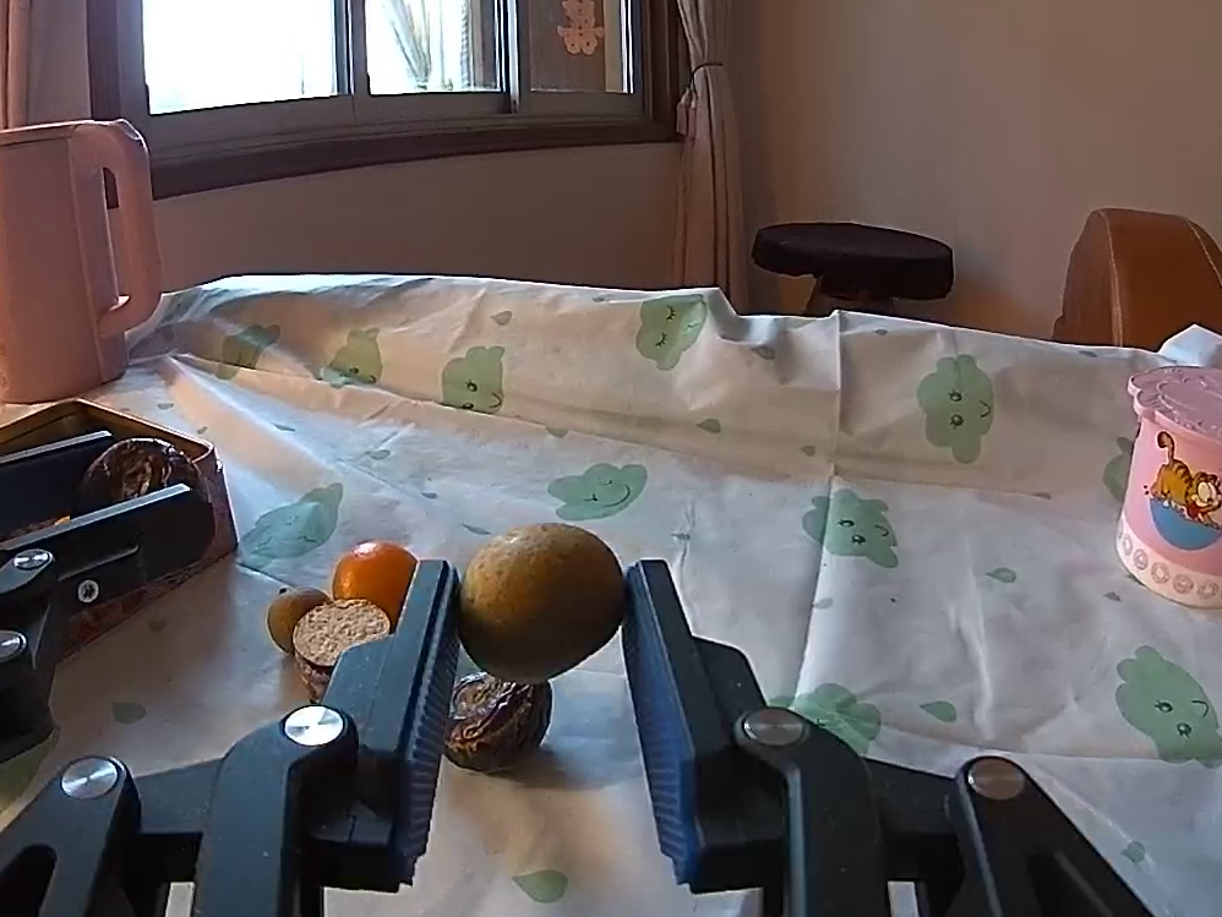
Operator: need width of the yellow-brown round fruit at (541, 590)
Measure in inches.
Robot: Something like 0.9 in.
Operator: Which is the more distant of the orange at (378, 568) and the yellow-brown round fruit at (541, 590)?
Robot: I'd go with the orange.
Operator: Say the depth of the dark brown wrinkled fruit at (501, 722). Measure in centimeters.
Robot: Approximately 19.1 cm.
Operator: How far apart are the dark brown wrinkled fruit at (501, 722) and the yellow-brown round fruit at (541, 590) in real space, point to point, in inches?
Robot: Roughly 4.2 in in a straight line.
